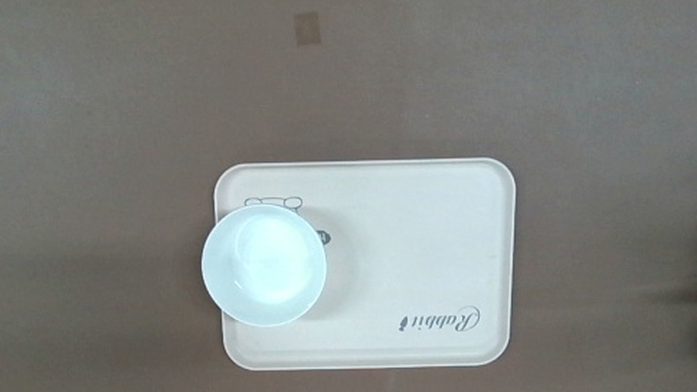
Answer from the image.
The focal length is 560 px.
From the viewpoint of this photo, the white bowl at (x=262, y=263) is 57 cm away.
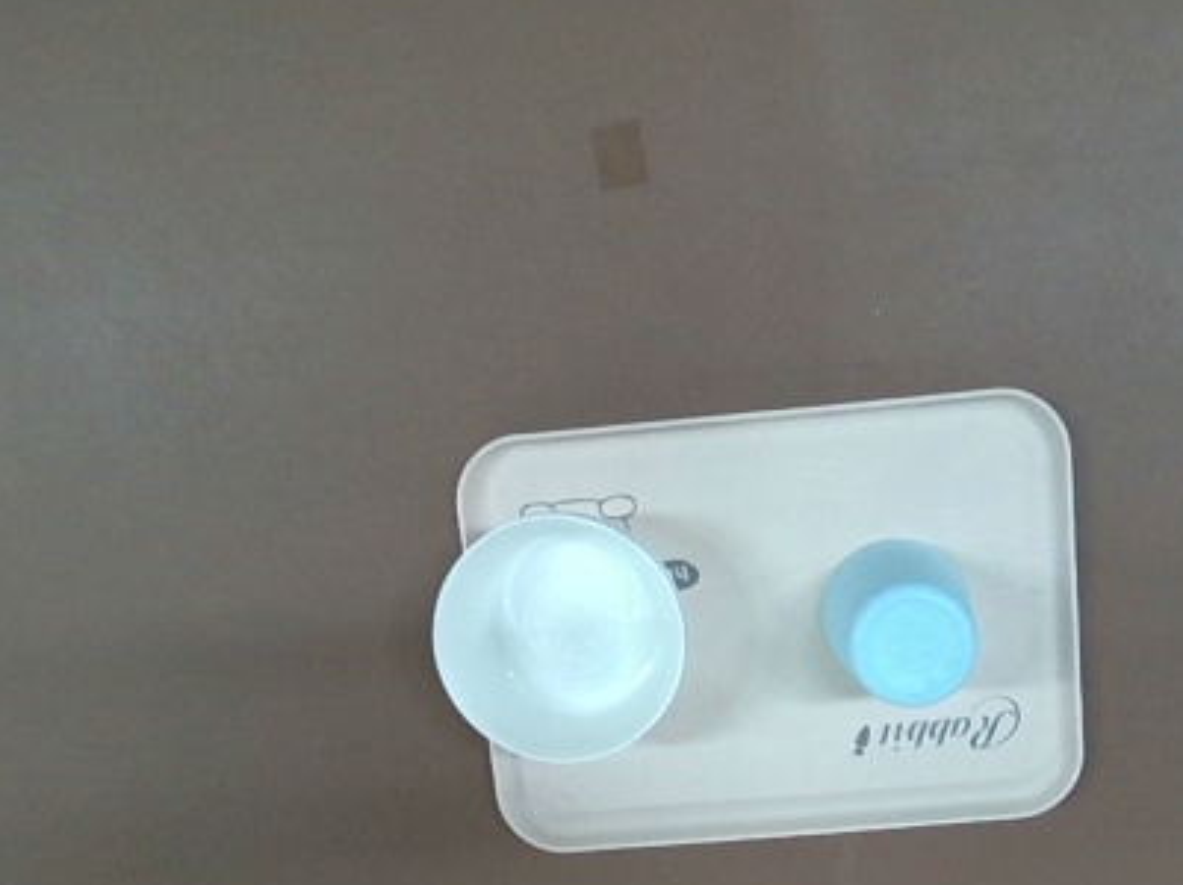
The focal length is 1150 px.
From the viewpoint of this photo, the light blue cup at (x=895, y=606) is 49 cm away.
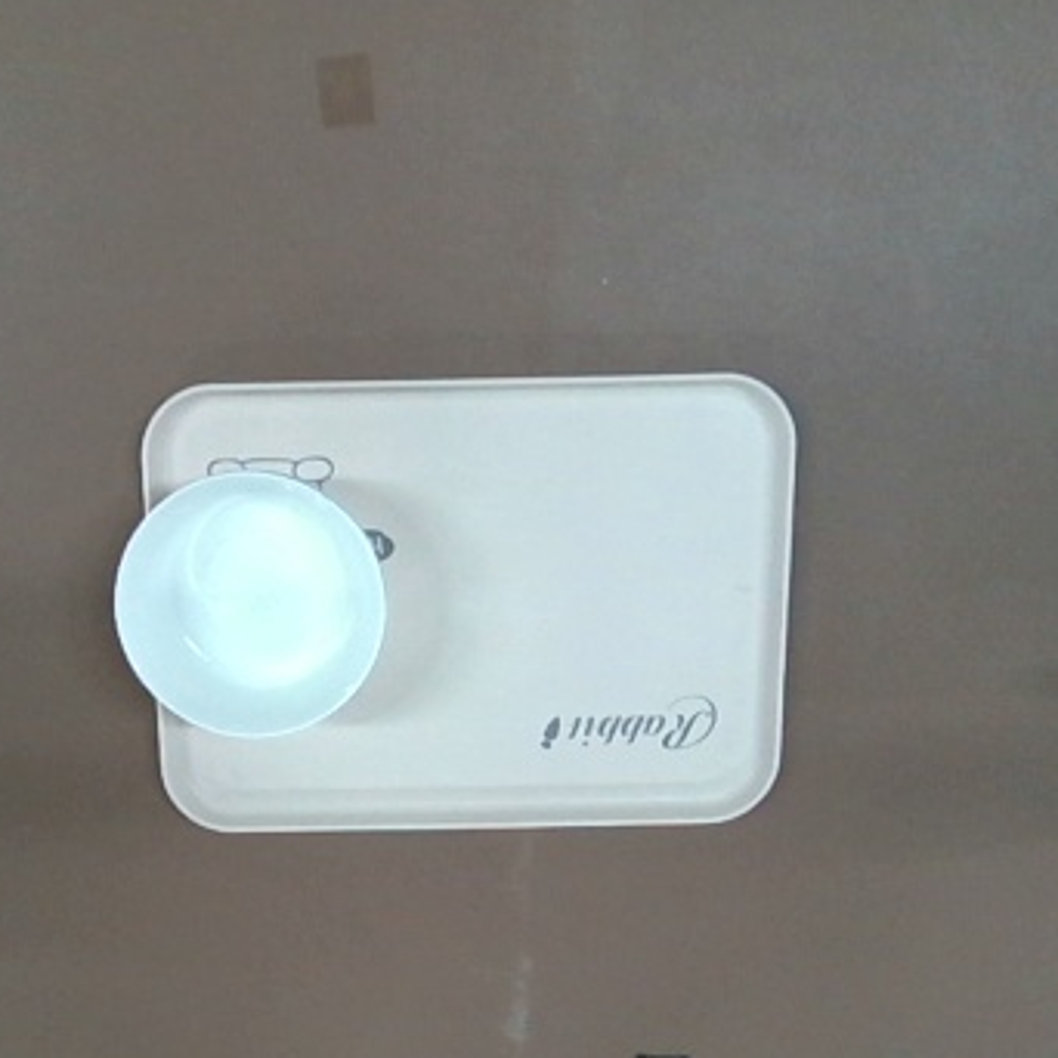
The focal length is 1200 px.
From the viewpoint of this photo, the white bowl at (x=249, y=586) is 57 cm away.
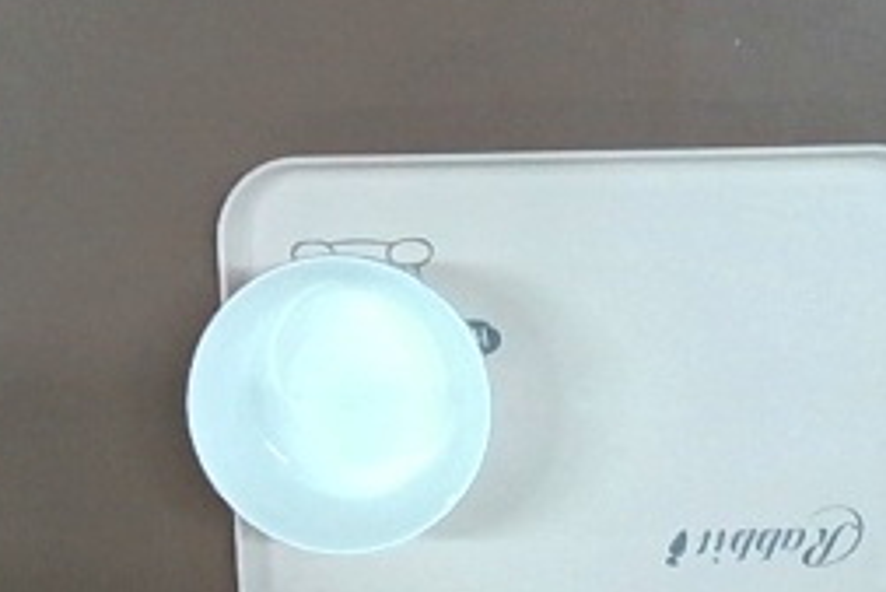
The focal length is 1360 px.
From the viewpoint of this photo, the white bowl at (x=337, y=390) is 57 cm away.
